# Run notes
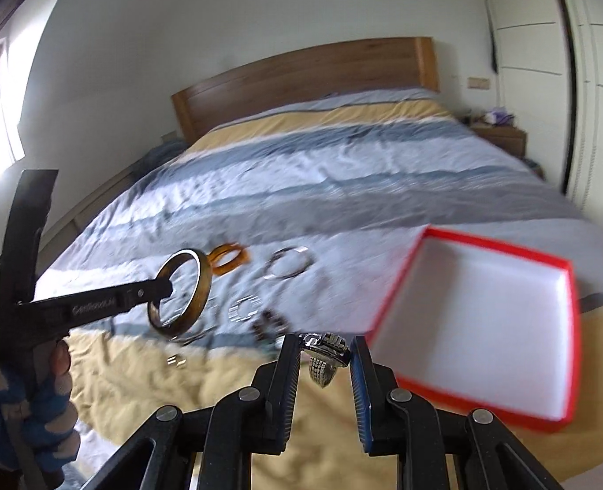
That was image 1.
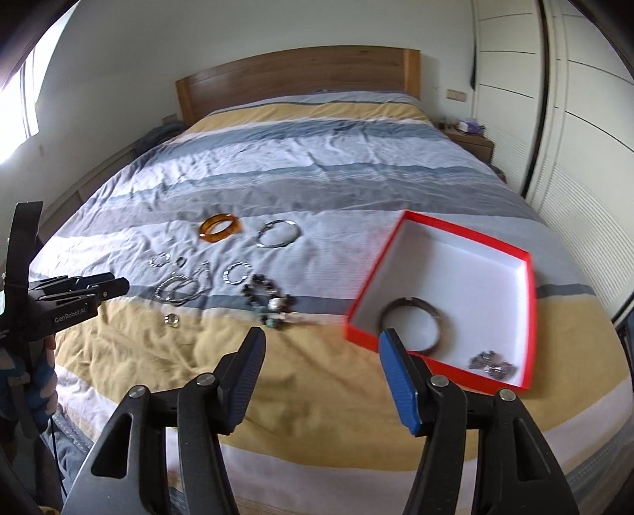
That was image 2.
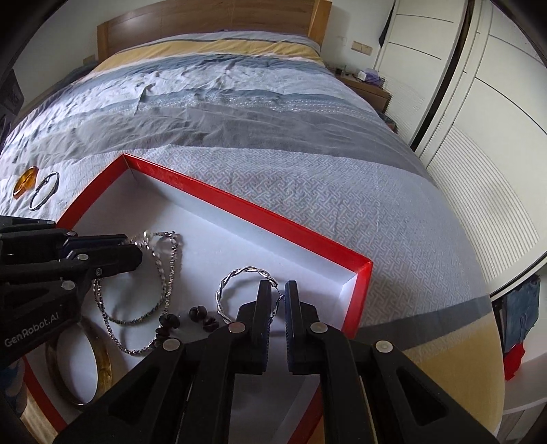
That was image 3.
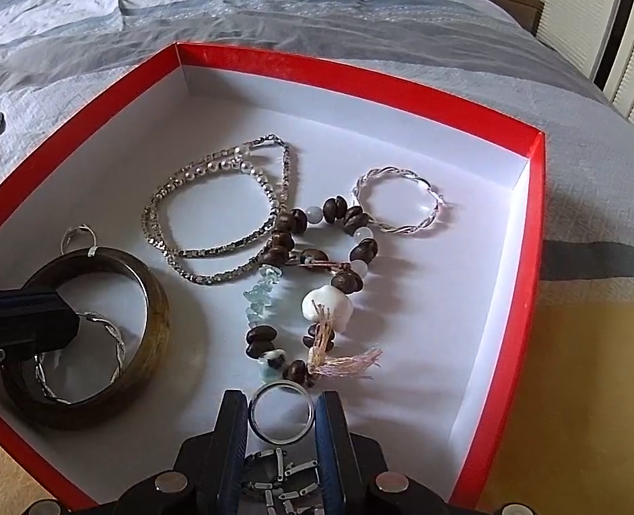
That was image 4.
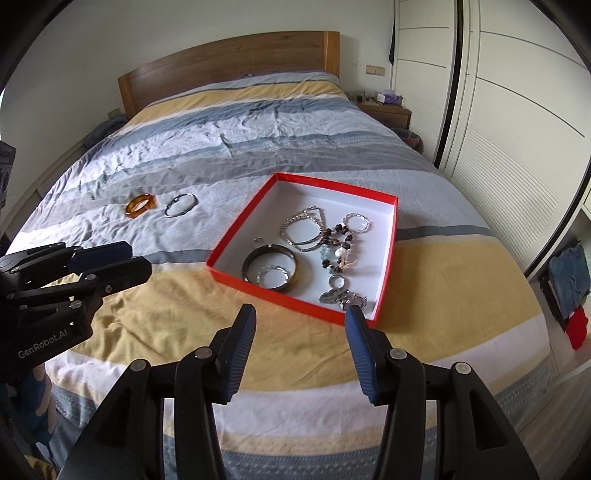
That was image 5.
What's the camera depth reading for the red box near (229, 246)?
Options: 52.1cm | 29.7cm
29.7cm
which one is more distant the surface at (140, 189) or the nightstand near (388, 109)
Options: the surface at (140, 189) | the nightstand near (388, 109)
the nightstand near (388, 109)
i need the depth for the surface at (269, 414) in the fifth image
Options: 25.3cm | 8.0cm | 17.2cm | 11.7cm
17.2cm
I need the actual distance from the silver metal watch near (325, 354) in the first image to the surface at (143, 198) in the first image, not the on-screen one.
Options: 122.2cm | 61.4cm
122.2cm
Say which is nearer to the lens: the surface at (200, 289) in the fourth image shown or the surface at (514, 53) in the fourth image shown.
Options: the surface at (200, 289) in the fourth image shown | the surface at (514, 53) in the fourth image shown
the surface at (200, 289) in the fourth image shown
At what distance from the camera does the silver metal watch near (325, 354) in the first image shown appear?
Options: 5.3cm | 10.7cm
10.7cm
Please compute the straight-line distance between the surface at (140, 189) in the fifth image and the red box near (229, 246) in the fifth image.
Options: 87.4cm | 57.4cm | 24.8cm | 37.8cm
37.8cm
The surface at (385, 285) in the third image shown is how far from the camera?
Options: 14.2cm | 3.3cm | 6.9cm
14.2cm
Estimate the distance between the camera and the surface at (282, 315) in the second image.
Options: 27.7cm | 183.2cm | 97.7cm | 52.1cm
27.7cm
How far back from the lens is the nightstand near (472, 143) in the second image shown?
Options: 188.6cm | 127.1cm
127.1cm
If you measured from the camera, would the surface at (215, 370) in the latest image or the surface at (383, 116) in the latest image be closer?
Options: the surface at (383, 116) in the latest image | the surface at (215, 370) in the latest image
the surface at (215, 370) in the latest image
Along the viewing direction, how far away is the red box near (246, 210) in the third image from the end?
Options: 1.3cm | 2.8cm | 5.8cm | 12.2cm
12.2cm
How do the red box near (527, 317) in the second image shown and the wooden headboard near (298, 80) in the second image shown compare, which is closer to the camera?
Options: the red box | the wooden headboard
the red box
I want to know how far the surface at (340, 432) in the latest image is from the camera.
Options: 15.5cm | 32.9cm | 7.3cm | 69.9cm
15.5cm
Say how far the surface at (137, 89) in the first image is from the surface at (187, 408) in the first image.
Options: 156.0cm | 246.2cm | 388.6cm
246.2cm
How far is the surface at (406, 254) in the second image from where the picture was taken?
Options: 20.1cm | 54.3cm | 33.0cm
33.0cm
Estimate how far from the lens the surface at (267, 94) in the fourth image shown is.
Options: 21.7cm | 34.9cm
21.7cm
